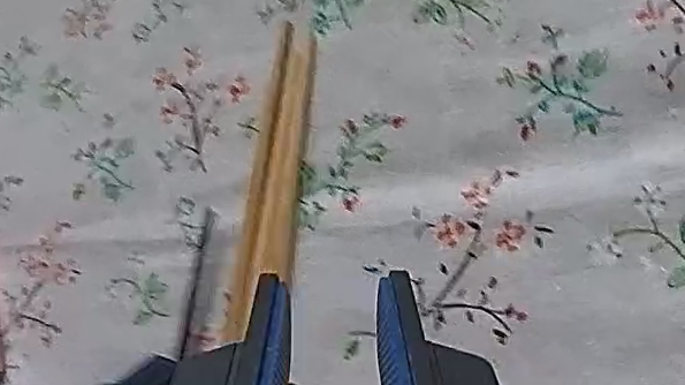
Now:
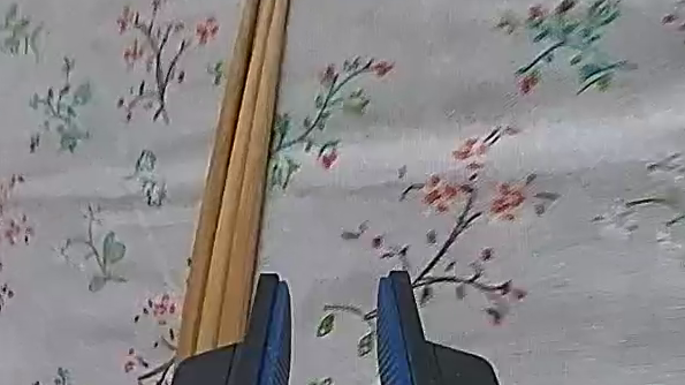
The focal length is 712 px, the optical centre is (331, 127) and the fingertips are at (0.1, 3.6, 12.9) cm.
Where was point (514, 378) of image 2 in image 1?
out of view
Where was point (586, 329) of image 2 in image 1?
[581, 344]
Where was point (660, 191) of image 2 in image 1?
[644, 222]
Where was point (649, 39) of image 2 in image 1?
[634, 88]
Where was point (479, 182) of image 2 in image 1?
[484, 219]
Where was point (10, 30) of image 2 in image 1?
[52, 88]
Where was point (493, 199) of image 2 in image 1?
[497, 234]
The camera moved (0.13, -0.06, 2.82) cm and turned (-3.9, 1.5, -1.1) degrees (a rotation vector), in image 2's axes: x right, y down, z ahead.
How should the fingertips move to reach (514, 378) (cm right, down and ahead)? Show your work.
Same point in image 1: out of view, so can't triangulate
Depth by eye ≈ 17.7 cm
Right of the camera ≈ 4.9 cm
Down from the camera ≈ 6.7 cm
Offset = (right, down, depth) - fingertips = (4.9, 6.7, 17.7) - (0.1, 3.6, 12.9) = (4.8, 3.1, 4.8) cm
Between the fingers? no
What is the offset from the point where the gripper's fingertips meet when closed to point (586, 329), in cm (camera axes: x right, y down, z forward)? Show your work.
Same point in image 1: (581, 344)
Lens distortion: too large to triangulate
Depth by eye ≈ 17.4 cm
Right of the camera ≈ 6.7 cm
Down from the camera ≈ 5.3 cm
Offset = (right, down, depth) - fingertips = (6.7, 5.3, 17.4) - (0.1, 3.6, 12.9) = (6.6, 1.7, 4.5) cm
Between the fingers? no
